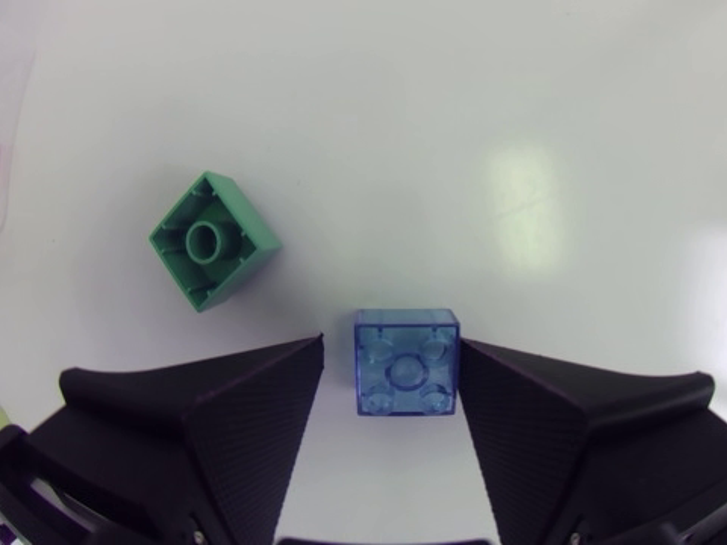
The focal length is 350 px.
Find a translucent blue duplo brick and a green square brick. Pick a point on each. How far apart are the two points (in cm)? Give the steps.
Translucent blue duplo brick: pixel (408, 339), depth: about 10.0 cm
Green square brick: pixel (215, 242), depth: about 10.7 cm
Gap in the image plane: about 7.1 cm
Depth gap = 10.7 - 10.0 = 0.7 cm
Straight-line distance = sqrt(gap in the image plane^2 + depth gap^2) = sqrt(7.1^2 + 0.7^2) = 7.1 cm
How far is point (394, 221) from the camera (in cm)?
11.6
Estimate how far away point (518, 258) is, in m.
0.117
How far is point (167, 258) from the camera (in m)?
0.097
